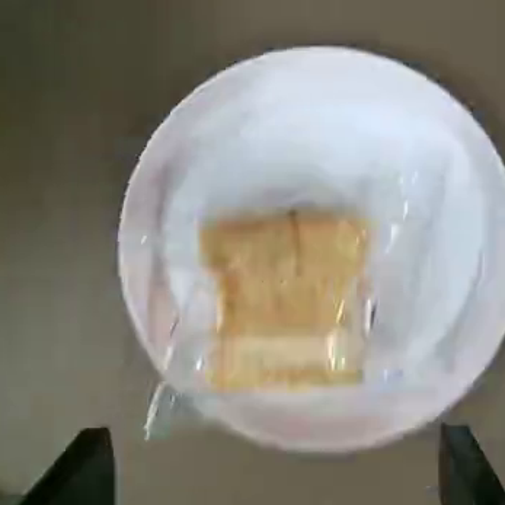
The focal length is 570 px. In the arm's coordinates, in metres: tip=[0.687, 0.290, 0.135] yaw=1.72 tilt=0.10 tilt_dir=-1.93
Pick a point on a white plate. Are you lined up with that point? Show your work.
White plate: at (456, 172)
Where the gripper would land: (317, 327)
Offset right in the picture ≈ 0.066 m
Offset up in the picture ≈ 0.075 m
Picture right, in the arm's axes = (cos(yaw), sin(yaw)) = (cos(1.72), sin(1.72)) = (-0.149, 0.989)
Picture up, in the arm's axes = (-sin(yaw), cos(yaw)) = (-0.989, -0.149)
Move = offset right × picture right + offset up × picture up = 0.066 × (-0.149, 0.989) + 0.075 × (-0.989, -0.149) = (-0.084, 0.054) m
Target = tip + move = (0.687, 0.290) + (-0.084, 0.054) = (0.603, 0.344) m
Distance to move = √((-0.084)² + 0.054²) = 0.100 m
Lined up (within 0.02 m)? 0.100 ≥ 0.02, so no
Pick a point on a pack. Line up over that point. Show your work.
Pack: at (280, 294)
Where the gripper would land: (317, 327)
Offset right in the picture ≈ -0.018 m
Offset up in the picture ≈ 0.017 m
Picture right, in the arm's axes = (cos(yaw), sin(yaw)) = (cos(1.72), sin(1.72)) = (-0.149, 0.989)
Picture up, in the arm's axes = (-sin(yaw), cos(yaw)) = (-0.989, -0.149)
Move = offset right × picture right + offset up × picture up = -0.018 × (-0.149, 0.989) + 0.017 × (-0.989, -0.149) = (-0.014, -0.020) m
Target = tip + move = (0.687, 0.290) + (-0.014, -0.020) = (0.673, 0.270) m
Distance to move = √((-0.014)² + (-0.020)²) = 0.024 m
Lined up to begin with (within 0.02 m)? 0.024 ≥ 0.02, so no
